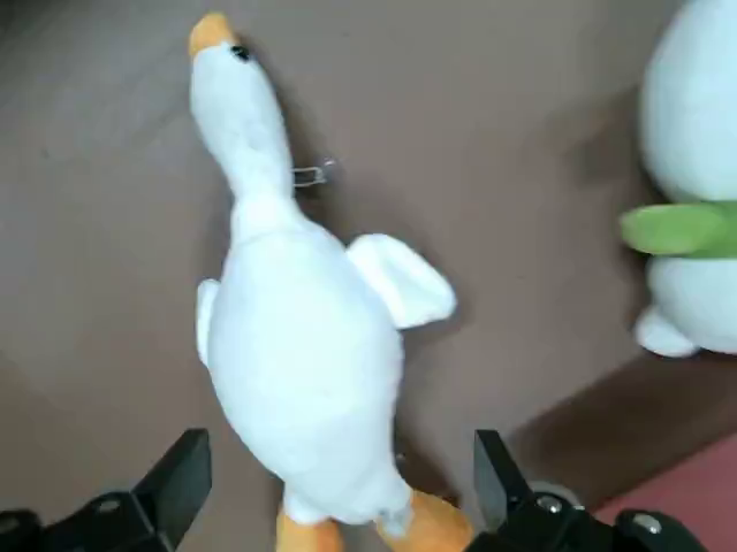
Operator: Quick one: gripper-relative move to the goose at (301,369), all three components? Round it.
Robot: Roughly 2cm left, 0cm up and 6cm forward.
